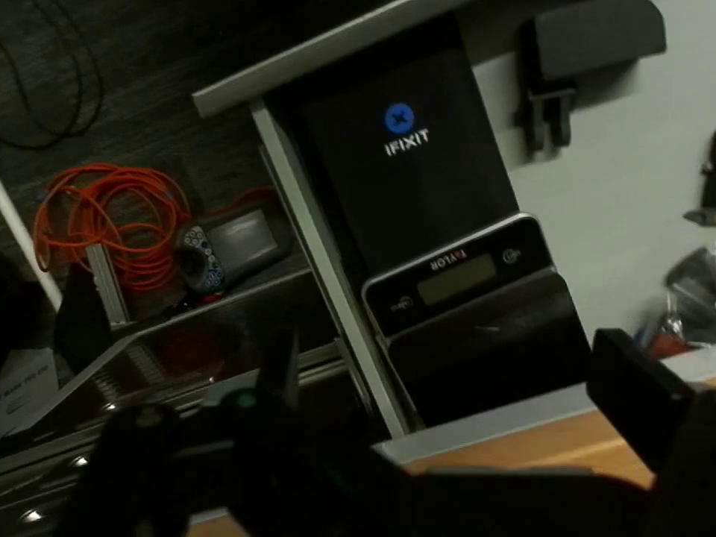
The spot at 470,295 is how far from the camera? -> Approximately 438 mm.
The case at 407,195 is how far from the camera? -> Approximately 422 mm.
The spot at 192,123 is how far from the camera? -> Approximately 1244 mm.
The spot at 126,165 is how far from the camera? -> Approximately 1281 mm.
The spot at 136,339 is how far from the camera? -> Approximately 1186 mm.
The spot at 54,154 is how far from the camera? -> Approximately 1284 mm.
